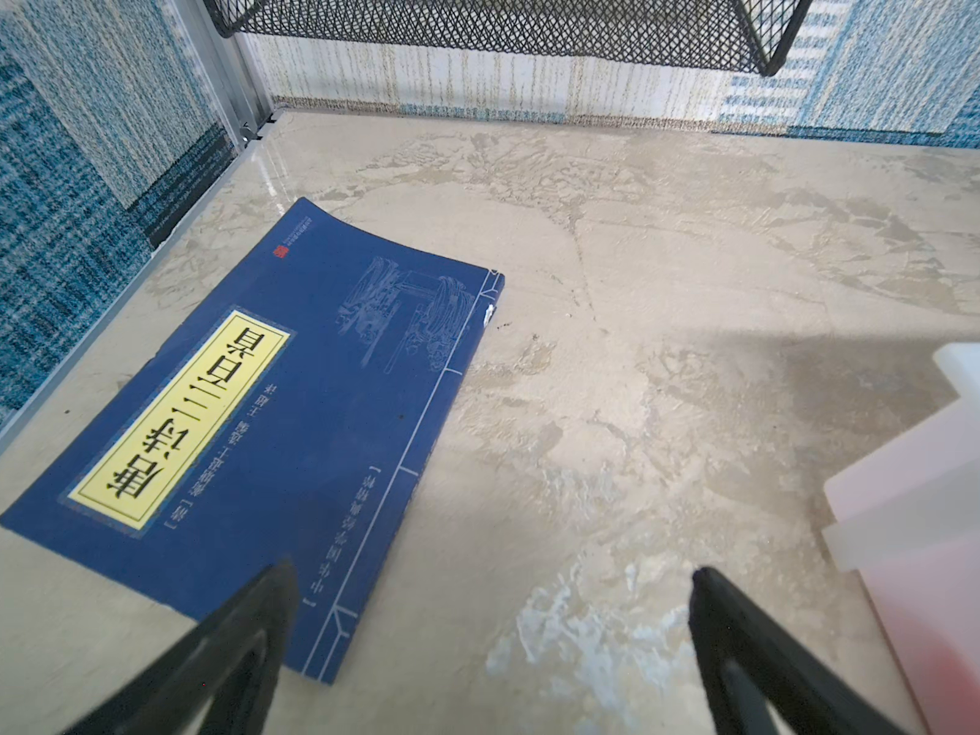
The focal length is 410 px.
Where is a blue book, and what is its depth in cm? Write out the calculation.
Location: (254, 455)
Edges: (164, 602), (333, 218)
Span in the image = √((333 - 164)² + (602 - 218)²) = 420 px
Actual span ≈ 18.9 cm
Distance = focal length · actual span / span in the image = 410 · 18.9 / 420 = 18.4 cm
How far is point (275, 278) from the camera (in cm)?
21.8
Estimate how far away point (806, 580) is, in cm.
15.4
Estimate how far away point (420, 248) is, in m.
0.264
